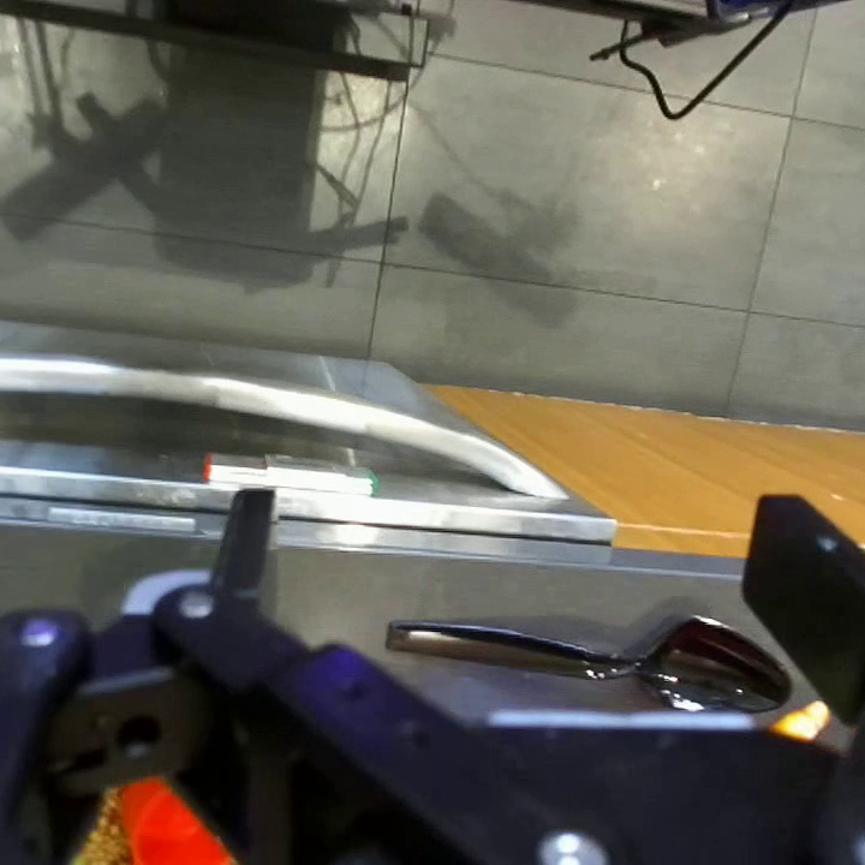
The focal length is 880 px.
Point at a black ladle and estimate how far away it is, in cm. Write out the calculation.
Pixel: (704, 668)
Edge pixels: (411, 652), (782, 666)
Span in the image = √((782 − 411)² + (666 − 652)²) = 371 px
Actual span ≈ 21.0 cm
Depth = focal length × actual span ÷ span in the image = 880 × 21.0 ÷ 371 = 49.8 cm
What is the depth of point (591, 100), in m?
1.341
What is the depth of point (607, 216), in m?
1.386
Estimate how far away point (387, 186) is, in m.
1.326
